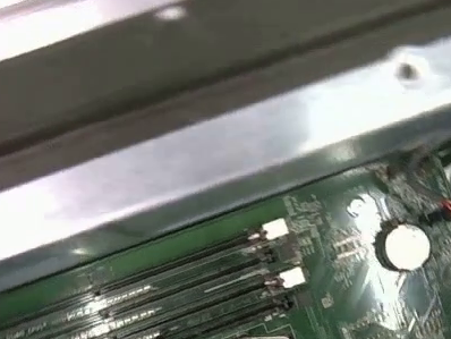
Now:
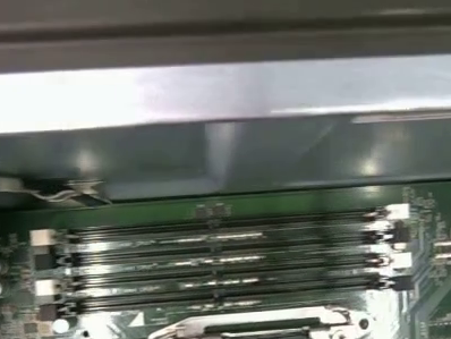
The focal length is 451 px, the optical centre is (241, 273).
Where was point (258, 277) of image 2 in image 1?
[160, 330]
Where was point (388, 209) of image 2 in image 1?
[265, 229]
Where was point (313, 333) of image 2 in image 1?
out of view
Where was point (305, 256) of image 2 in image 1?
[201, 296]
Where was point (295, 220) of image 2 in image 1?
[180, 263]
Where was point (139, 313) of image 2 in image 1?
out of view
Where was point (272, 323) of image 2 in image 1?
out of view
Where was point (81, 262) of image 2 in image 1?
out of view
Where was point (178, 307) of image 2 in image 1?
out of view
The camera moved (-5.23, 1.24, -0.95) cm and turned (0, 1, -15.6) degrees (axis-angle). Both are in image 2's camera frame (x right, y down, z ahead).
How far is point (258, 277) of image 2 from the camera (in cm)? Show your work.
In image 1: (160, 330)
Lens distortion: small
Corrected for the turn = (160, 330) rotated by (0, -1, 15.6) degrees = (140, 305)
Disparity in x = 140 - 258 = -118 px
Pixels from centre = 140 - 241 = -101 px
Depth = (focal length × move right - pixels from centre × move ahead) / disparity = (451 × (-5.23) - (-101) × (-0.95)) / (-118) = (-2358.73 - 95.95) / (-118) = -2454.68 / (-118) = 20.8 cm
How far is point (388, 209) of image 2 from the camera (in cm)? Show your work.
In image 1: (265, 229)
Lens distortion: small
Corrected for the turn = (265, 229) rotated by (0, -1, 15.6) degrees = (268, 236)
Disparity in x = 268 - 388 = -120 px
Pixels from centre = 268 - 241 = 27 px
Depth = (focal length × move right - pixels from centre × move ahead) / disparity = (451 × (-5.23) - 27 × (-0.95)) / (-120) = (-2358.73 - (-25.65)) / (-120) = -2333.08 / (-120) = 19.4 cm
